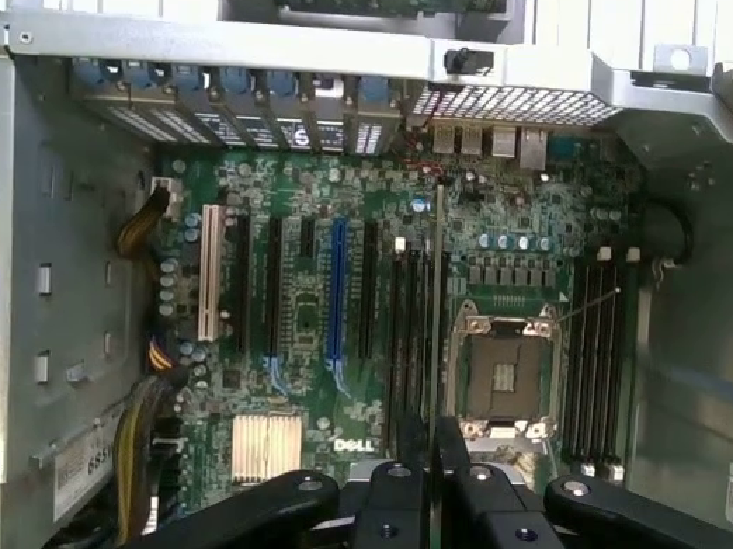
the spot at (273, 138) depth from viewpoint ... 13 in
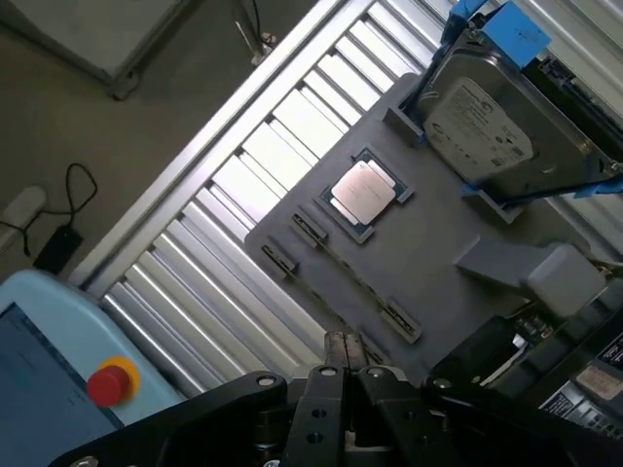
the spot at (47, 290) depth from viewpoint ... 13 in
